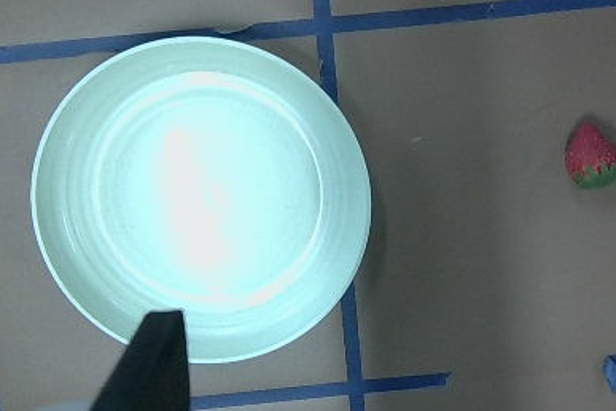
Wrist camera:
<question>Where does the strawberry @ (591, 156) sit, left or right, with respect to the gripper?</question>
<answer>right</answer>
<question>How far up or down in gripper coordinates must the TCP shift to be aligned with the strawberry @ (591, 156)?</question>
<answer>2.5 centimeters down</answer>
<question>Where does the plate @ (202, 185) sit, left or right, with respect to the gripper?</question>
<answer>left</answer>
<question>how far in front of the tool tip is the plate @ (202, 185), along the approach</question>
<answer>29.0 centimeters</answer>
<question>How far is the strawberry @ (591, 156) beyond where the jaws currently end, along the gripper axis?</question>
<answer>28.6 centimeters</answer>
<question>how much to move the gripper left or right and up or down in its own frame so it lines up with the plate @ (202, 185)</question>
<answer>11.1 centimeters left; 4.5 centimeters down</answer>
